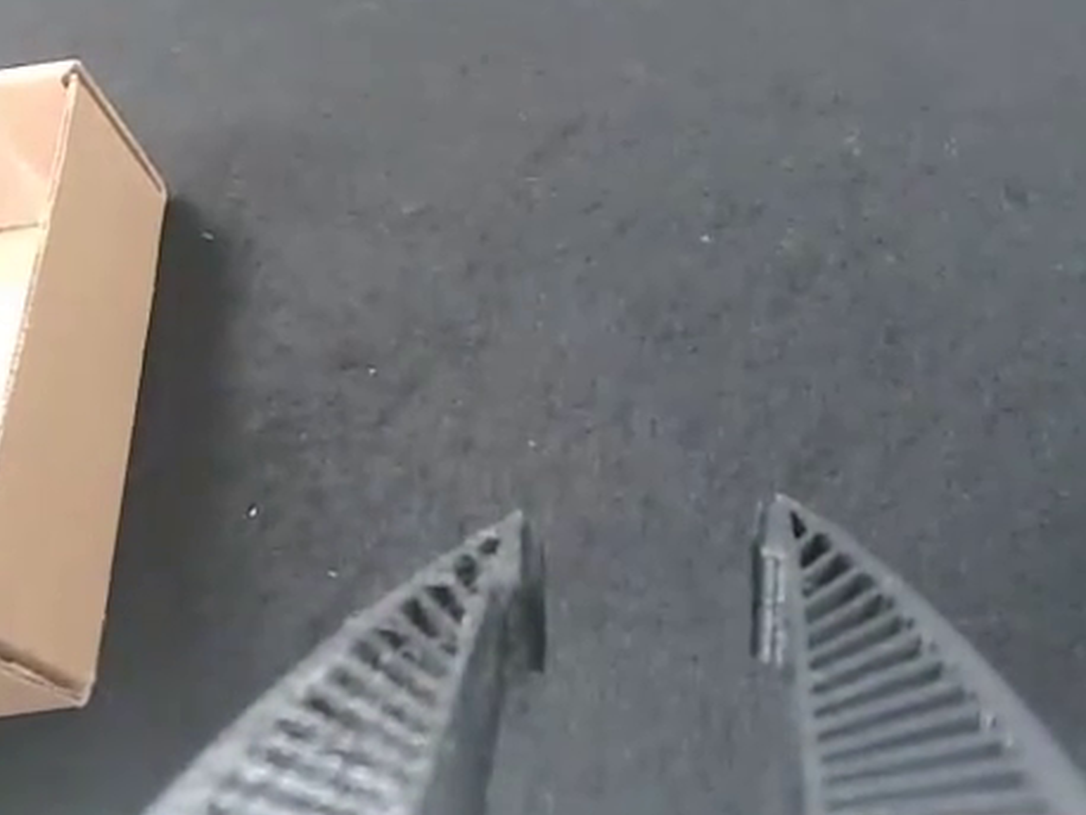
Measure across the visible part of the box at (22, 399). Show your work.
Real size ≈ 14.9 cm
Edge pixels: (22, 67), (22, 711)
Size in pixels = 711 - 67 = 644 px
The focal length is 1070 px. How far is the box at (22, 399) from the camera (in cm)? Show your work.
Depth = focal length · real size / size in pixels = 1070 · 14.9 / 644 = 24.8 cm
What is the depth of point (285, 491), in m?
0.255
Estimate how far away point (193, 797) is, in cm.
8.8
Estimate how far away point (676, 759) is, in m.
0.212
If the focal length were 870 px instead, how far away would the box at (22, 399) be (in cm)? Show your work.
Depth = focal length · real size / size in pixels = 870 · 14.9 / 644 = 20.1 cm
